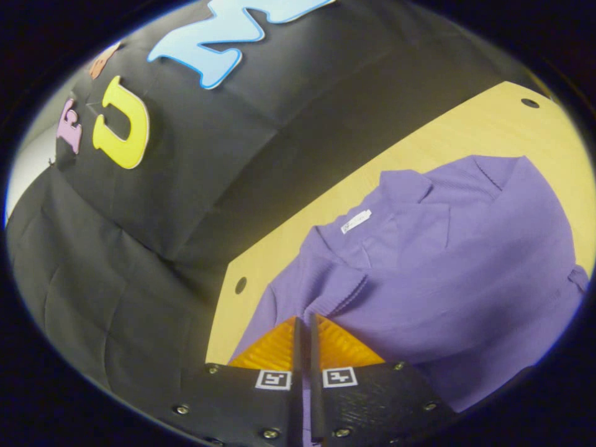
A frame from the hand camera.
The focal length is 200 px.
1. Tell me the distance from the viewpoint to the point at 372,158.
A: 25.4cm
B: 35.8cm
B
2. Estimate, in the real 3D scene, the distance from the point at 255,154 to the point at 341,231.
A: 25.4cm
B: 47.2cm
A
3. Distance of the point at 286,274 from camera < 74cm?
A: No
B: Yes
B
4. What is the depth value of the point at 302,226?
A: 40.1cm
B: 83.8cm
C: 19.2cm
A
